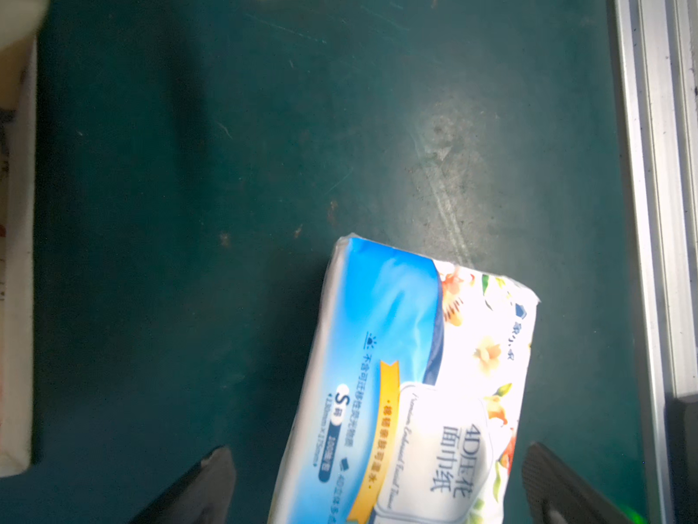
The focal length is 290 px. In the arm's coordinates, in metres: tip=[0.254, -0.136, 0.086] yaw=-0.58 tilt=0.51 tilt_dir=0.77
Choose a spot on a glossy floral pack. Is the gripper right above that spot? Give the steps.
Glossy floral pack: at (401, 444)
Spot straight below the gripper: (377, 434)
Offset right in the image ≈ 0.009 m
Offset up in the image ≈ -0.004 m
Image right, in the arm's axes = (cos(yaw), sin(yaw)) = (cos(-0.58), sin(-0.58)) = (0.836, -0.548)
Image up, in the arm's axes = (-sin(yaw), cos(yaw)) = (0.548, 0.836)
Move = offset right · image right + offset up · image up = 0.009 · (0.836, -0.548) + (-0.004) · (0.548, 0.836) = (0.005, -0.008) m
New position = tip + move = (0.254, -0.136) + (0.005, -0.008) = (0.259, -0.144) m
Distance to move = √(0.005² + (-0.008)²) = 0.009 m
Lined up (within 0.02 m)? 0.009 < 0.02, so yes
